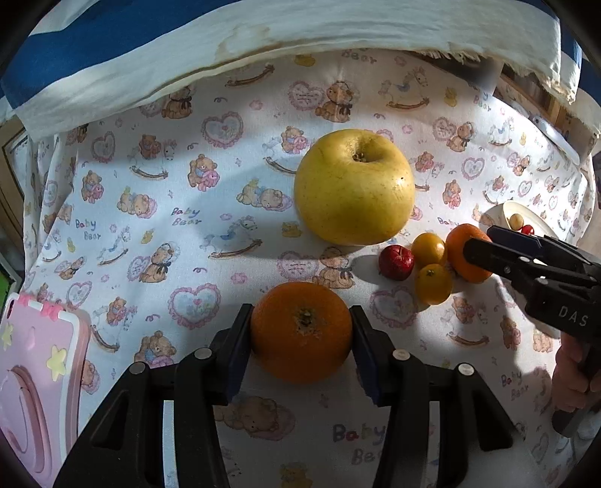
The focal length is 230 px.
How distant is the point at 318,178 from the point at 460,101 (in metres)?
0.17

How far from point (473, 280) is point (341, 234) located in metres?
0.12

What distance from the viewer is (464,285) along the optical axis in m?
0.15

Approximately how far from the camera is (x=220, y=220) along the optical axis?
0.601 feet

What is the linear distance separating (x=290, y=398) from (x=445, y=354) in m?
0.10

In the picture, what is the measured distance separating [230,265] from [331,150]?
0.333 ft

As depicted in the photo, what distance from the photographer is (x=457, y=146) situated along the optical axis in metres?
0.18

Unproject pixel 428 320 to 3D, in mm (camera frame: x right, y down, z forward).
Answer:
(88, 47, 134)

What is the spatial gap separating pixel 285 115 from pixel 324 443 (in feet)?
0.73

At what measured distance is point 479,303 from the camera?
5.62 inches

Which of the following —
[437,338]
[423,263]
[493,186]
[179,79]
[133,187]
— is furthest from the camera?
[493,186]

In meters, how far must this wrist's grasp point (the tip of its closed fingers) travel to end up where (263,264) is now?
0.04

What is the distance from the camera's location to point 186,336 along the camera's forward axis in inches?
4.67

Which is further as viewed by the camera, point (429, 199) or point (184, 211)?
point (429, 199)

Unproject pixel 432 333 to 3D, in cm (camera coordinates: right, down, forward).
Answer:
(8.8, 5.5, 12.8)

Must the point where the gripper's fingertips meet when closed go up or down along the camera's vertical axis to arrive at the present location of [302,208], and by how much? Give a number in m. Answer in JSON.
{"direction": "up", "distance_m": 0.063}

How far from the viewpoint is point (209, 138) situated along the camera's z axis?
16.8cm

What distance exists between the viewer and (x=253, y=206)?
197mm

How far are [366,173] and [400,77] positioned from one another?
0.11 meters

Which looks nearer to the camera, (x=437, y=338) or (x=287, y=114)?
(x=437, y=338)

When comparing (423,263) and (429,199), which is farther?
(429,199)

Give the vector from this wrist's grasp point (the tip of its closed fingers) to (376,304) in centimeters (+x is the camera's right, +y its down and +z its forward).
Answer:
(5.0, 0.0, 1.1)

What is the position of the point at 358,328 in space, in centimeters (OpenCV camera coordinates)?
(2.6, 3.4, 9.5)

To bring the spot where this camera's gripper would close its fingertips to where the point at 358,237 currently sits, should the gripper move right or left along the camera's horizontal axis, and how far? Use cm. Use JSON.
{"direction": "right", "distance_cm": 3.8}

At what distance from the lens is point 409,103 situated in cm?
15.0

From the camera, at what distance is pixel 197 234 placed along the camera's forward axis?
171 millimetres

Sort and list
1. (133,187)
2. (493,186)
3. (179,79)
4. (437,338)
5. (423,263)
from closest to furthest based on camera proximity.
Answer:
(179,79), (437,338), (423,263), (133,187), (493,186)
